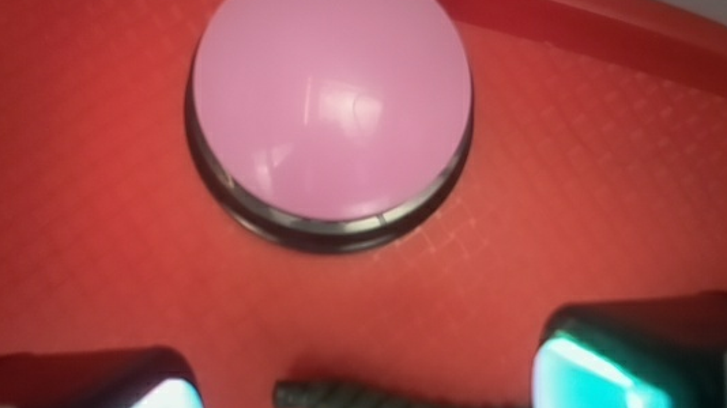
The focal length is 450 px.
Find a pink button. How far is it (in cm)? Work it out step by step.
Pixel: (332, 91)
Edges: (192, 101), (470, 77)
Span in the image = sqrt((470 - 192)^2 + (101 - 77)^2) = 279 px
Physical span: about 6.8 cm
Depth = focal length * physical span / span in the image = 450 * 6.8 / 279 = 11.0 cm
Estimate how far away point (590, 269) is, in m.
0.15
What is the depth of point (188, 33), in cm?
13.8
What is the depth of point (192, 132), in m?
0.12
